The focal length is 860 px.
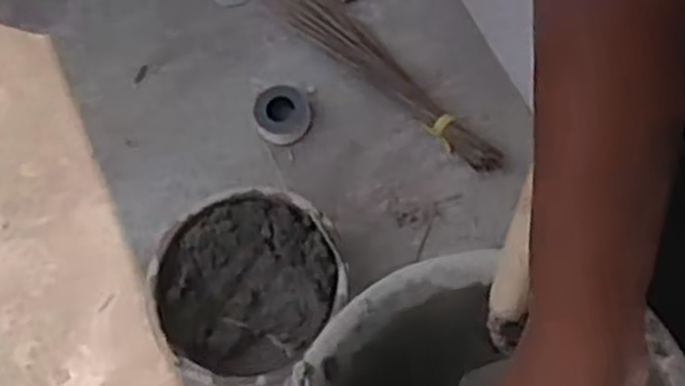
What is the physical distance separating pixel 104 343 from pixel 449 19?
743 mm

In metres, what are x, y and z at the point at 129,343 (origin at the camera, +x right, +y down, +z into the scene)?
(-0.305, 0.216, 1.293)

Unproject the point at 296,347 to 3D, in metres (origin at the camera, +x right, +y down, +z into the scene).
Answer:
(-0.059, 0.200, 1.147)

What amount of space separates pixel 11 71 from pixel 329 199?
1.876 feet

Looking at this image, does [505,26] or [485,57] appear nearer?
[505,26]

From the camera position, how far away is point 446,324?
0.64 metres

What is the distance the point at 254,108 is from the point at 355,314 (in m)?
0.79

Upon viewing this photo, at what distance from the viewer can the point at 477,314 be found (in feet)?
2.11

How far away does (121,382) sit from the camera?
1271mm

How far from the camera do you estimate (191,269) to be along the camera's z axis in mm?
1150

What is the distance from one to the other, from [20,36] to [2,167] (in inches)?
9.36

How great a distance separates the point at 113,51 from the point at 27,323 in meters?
0.45

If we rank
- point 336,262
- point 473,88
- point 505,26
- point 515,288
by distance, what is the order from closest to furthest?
point 515,288, point 336,262, point 505,26, point 473,88

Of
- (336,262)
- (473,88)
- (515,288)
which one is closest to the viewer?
(515,288)

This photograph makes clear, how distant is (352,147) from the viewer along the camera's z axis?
1369 millimetres

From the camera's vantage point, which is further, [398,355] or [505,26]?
[505,26]

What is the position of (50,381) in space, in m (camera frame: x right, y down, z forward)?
(-0.412, 0.265, 1.283)

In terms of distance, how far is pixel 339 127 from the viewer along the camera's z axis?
1.37 m

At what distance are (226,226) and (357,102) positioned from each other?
0.34 meters

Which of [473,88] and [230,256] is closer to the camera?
[230,256]

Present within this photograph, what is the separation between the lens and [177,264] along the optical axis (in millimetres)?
1147

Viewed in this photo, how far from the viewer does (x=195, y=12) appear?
4.851ft

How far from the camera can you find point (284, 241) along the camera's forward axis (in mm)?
1147
